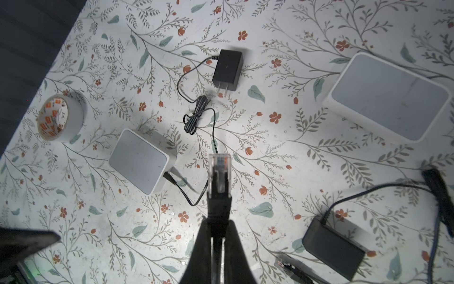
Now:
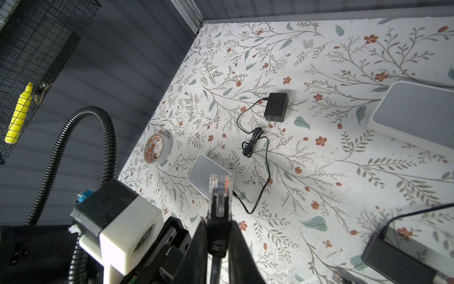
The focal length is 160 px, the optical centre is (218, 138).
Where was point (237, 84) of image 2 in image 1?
[180, 32]
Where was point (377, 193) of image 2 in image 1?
[323, 175]
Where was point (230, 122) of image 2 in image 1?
[169, 86]
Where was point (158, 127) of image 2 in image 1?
[62, 86]
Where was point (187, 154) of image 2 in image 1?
[110, 128]
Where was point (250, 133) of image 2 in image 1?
[194, 103]
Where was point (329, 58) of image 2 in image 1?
[293, 12]
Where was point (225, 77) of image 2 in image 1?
[162, 19]
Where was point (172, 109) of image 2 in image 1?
[83, 58]
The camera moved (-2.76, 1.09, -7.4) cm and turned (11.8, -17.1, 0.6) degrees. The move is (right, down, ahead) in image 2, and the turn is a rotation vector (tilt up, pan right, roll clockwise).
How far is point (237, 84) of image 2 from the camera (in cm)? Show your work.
Same point in image 1: (180, 32)
Lens distortion: small, but non-square pixels can throw off triangulation
Depth by eye ≈ 41.3 cm
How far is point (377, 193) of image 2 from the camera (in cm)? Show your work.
Same point in image 1: (323, 175)
Lens distortion: small
Without the rotation = (323, 175) rotated by (-11.8, 17.1, -0.6) degrees = (428, 230)
Parallax in x = 428 - 377 = 51 px
Pixels from centre = 428 - 218 = 210 px
Depth = (focal length × move right - pixels from centre × move ahead) / parallax = (160 × (-2.76) - 210 × (-7.4)) / 51 = (-441.6 - (-1554)) / 51 = 1112.4 / 51 = 21.8 cm
